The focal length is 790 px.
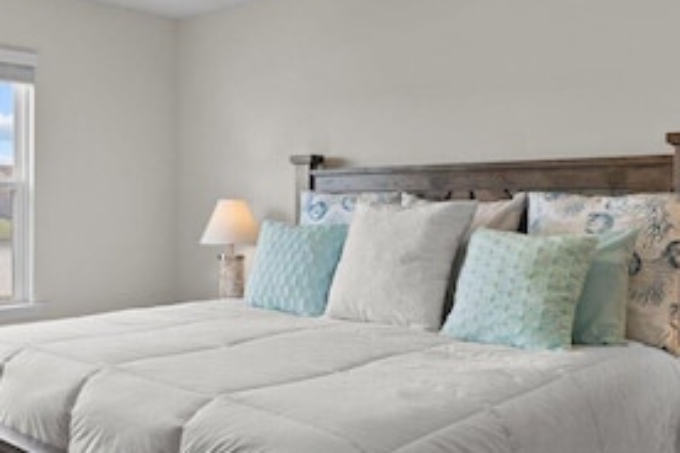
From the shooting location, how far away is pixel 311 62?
173 inches

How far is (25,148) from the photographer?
4.30m

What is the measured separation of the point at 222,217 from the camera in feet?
14.4

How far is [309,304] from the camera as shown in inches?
131

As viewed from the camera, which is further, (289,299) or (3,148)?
(3,148)

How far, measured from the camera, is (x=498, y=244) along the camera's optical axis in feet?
9.36

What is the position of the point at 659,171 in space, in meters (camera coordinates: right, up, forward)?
(1.19, 0.21, 3.18)

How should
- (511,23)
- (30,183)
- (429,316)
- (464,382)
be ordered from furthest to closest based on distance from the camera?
(30,183)
(511,23)
(429,316)
(464,382)

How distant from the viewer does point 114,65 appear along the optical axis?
4715mm

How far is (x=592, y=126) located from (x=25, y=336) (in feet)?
7.79

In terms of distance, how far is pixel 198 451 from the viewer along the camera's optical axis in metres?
1.74

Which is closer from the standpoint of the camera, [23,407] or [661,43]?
[23,407]

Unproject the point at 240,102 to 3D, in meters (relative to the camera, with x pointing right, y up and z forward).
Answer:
(-0.62, 0.75, 4.74)

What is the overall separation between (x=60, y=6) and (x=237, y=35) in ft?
3.48

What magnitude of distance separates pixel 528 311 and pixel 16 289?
2931 millimetres

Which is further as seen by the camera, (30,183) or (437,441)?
(30,183)

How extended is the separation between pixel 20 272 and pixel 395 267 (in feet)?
7.73

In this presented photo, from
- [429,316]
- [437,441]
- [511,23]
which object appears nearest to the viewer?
[437,441]

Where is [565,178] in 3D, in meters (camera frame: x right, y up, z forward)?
(0.90, 0.20, 3.38)

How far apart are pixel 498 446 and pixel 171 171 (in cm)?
366

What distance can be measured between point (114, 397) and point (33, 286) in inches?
101

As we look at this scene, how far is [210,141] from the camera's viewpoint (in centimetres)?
492

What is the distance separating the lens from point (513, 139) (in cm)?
361
